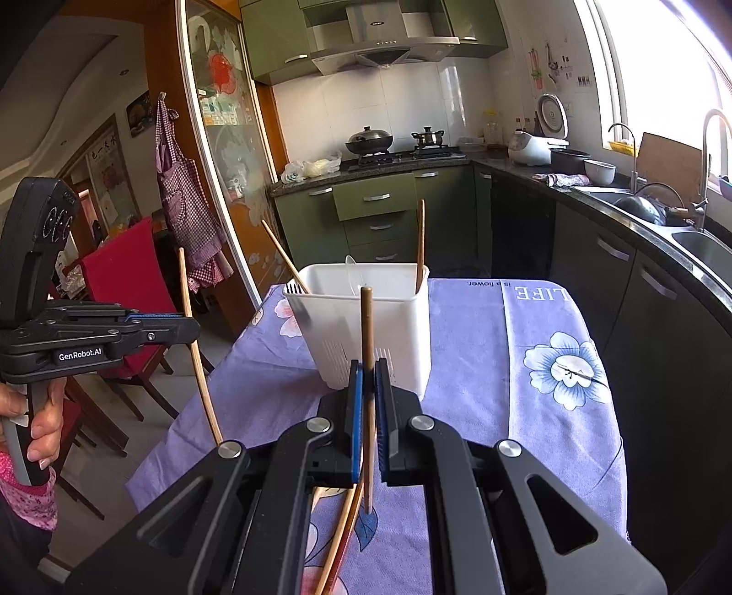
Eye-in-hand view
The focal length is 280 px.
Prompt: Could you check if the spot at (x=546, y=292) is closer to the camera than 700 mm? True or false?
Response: True

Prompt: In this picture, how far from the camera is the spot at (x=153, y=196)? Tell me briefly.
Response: 2080 mm from the camera.

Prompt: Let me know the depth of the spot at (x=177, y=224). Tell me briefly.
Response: About 1045 mm from the camera.

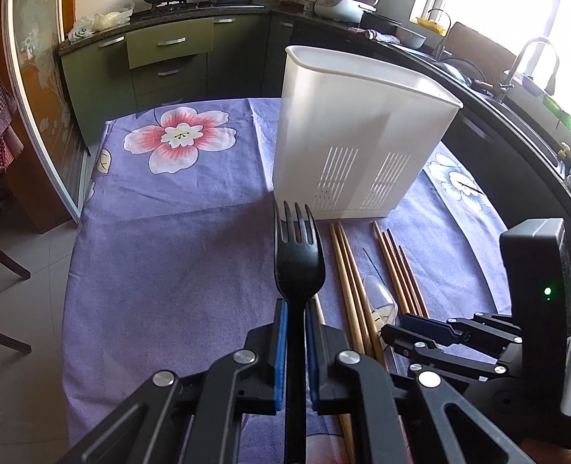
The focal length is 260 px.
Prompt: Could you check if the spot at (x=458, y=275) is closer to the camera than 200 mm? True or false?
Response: False

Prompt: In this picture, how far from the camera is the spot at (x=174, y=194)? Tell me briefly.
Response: 261 mm from the camera.

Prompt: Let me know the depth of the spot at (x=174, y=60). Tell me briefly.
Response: About 1146 mm from the camera.

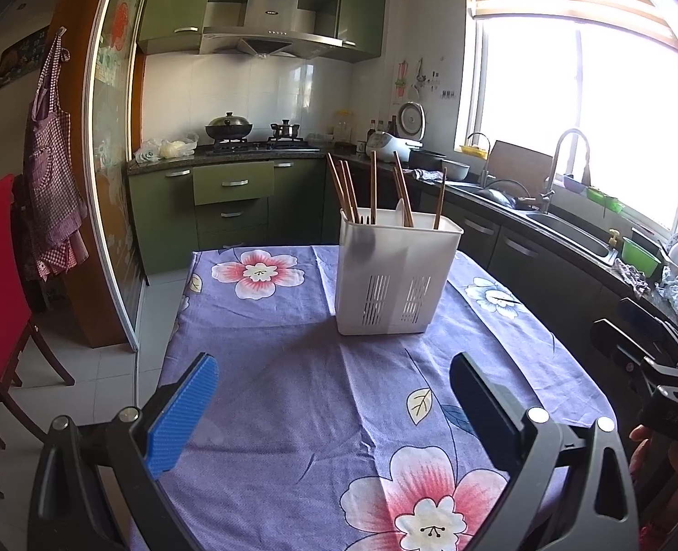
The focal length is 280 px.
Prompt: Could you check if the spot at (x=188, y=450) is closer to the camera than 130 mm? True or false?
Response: False

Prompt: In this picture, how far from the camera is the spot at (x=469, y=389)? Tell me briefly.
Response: 89 mm from the camera.

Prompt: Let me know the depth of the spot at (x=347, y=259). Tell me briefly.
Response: About 311 mm from the camera.

